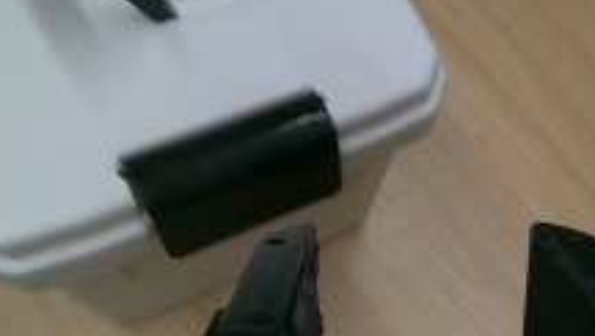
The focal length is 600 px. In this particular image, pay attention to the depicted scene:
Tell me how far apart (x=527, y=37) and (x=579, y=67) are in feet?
0.138

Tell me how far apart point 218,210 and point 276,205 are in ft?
0.074

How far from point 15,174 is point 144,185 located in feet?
0.149

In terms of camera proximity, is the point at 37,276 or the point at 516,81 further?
the point at 516,81

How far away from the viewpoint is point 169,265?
0.266m

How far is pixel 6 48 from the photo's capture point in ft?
0.714

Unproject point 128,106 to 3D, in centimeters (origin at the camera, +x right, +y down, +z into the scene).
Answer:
(-5.5, -2.0, 20.8)

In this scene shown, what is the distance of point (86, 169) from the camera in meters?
0.198

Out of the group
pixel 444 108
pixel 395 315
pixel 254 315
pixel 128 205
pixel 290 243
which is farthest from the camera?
pixel 444 108

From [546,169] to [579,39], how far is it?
11.3 cm

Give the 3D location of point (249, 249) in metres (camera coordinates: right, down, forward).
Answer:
(-0.022, 0.040, 0.293)

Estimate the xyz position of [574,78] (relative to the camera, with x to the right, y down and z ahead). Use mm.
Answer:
(190, -62, 398)

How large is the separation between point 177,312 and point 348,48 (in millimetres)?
176

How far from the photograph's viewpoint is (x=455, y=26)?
41.4 cm

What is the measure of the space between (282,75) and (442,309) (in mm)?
177

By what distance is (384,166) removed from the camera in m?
0.280

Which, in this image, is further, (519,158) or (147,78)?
(519,158)

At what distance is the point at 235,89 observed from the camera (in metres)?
0.212

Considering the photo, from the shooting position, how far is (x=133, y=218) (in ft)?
0.653

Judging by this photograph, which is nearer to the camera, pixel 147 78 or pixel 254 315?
pixel 254 315

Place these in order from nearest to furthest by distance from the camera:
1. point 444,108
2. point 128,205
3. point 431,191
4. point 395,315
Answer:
point 128,205 < point 395,315 < point 431,191 < point 444,108

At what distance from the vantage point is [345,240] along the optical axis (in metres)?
0.341

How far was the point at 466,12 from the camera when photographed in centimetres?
42.1
